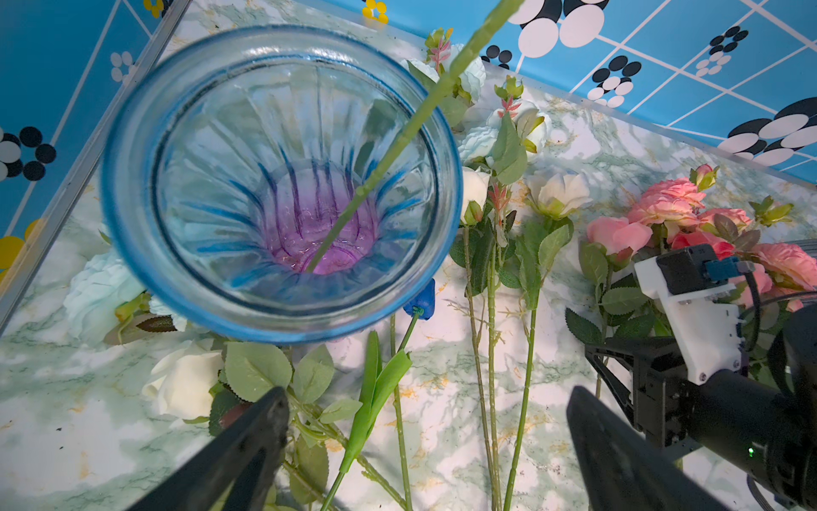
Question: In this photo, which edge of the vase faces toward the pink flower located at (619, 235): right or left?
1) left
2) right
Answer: 2

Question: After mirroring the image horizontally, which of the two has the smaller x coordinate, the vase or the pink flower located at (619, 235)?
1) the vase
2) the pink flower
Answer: 2

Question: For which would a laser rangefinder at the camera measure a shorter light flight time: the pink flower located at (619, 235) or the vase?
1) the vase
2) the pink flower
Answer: 1

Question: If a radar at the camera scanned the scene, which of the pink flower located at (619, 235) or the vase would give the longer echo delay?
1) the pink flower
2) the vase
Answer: 1

